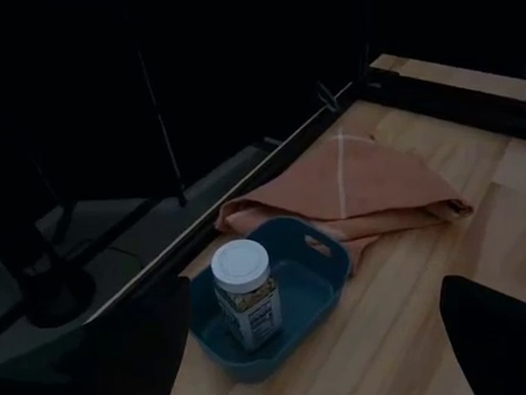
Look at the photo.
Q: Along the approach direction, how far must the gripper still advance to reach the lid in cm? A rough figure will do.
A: 19 centimeters in the pointing direction.
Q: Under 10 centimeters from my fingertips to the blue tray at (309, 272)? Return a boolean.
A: False
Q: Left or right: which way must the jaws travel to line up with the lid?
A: From what I can see, left.
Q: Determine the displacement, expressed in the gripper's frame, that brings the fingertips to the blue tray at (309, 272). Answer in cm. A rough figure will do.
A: Shift 2 centimeters to the right, 14 centimeters down and 29 centimeters forward.
